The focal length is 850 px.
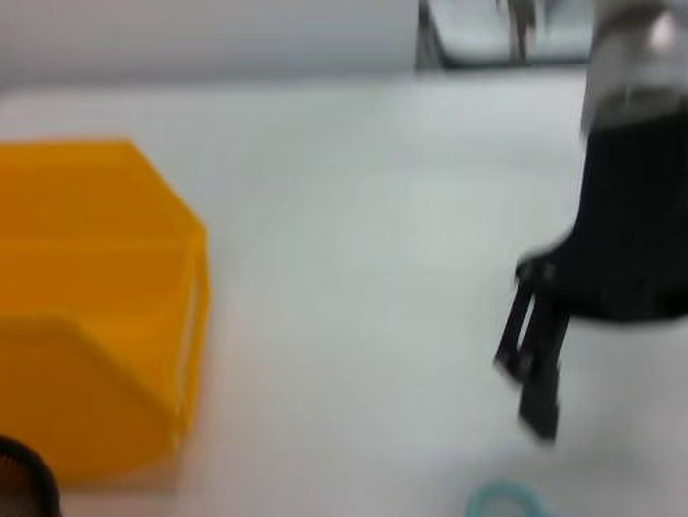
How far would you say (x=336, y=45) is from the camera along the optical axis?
764 millimetres

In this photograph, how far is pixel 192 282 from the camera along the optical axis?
1.397ft

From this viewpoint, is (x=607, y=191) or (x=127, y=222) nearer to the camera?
(x=607, y=191)

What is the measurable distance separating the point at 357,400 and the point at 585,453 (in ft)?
0.368

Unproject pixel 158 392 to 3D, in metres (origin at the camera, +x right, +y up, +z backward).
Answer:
(-0.078, -0.056, -0.350)

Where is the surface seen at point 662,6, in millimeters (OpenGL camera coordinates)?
(136, 108, -377)

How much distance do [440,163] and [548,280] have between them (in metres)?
0.280

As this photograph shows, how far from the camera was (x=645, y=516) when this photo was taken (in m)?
0.383

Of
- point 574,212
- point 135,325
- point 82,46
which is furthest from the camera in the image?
point 82,46

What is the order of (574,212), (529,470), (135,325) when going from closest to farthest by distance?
(529,470)
(135,325)
(574,212)

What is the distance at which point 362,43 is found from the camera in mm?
764

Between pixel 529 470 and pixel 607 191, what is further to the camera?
pixel 529 470

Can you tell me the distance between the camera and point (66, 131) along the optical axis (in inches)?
26.63

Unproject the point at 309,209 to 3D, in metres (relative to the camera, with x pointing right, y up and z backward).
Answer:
(-0.023, 0.033, -0.579)

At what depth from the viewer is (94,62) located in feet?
2.505

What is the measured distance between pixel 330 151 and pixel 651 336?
0.273 meters

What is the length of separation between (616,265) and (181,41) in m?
0.521

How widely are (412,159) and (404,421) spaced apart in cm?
25.5

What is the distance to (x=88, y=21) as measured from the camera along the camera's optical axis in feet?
2.434

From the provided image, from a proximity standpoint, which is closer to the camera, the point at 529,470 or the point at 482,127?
the point at 529,470

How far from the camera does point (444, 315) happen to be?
490 mm

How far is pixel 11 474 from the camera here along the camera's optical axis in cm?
29.5

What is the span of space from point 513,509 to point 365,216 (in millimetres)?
243
